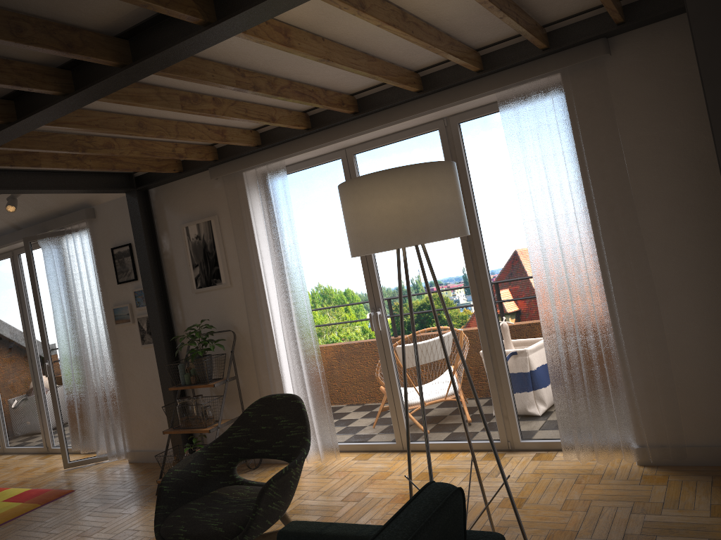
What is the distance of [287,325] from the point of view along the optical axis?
459 centimetres

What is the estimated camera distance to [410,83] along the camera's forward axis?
3719mm

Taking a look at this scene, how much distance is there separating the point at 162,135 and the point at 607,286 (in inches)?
108

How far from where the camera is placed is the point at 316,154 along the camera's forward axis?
462cm

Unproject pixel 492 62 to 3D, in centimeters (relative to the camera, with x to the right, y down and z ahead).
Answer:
(77, -105, 363)

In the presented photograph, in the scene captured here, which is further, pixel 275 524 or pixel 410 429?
pixel 410 429

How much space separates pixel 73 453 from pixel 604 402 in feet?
16.0

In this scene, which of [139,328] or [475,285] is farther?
[139,328]

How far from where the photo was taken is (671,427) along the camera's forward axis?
332 cm

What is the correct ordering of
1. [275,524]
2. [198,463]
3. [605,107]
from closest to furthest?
[198,463] → [605,107] → [275,524]

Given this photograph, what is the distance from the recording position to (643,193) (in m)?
3.38

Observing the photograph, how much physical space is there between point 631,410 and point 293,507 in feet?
6.83

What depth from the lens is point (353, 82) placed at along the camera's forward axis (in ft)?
12.5

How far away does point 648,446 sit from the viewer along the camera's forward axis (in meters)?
3.38

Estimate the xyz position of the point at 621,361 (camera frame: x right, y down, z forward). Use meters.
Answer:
(1.46, 0.66, 3.50)

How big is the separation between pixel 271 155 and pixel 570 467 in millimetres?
2850

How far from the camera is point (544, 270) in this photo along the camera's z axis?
12.0ft

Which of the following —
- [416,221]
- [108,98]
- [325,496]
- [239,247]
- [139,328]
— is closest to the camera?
[416,221]

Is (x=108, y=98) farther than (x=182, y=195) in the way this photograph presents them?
No

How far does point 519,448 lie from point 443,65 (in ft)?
8.18

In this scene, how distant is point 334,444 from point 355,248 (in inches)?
103

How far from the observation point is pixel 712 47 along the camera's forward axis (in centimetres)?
170

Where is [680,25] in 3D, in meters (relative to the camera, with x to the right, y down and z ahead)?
(1.66, -1.13, 3.24)
